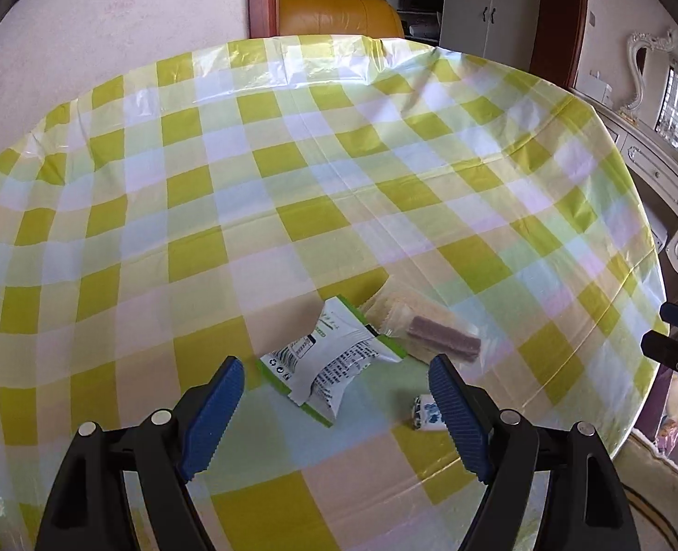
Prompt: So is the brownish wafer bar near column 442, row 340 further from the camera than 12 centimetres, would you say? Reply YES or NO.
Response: YES

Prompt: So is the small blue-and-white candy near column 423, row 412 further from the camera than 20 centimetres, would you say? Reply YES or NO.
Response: NO

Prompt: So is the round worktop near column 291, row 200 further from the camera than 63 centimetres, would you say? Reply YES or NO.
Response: NO

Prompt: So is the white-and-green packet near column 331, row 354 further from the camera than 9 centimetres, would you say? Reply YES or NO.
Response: YES

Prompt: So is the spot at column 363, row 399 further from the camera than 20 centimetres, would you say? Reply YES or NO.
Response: NO

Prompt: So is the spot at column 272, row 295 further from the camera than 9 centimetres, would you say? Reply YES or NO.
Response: YES

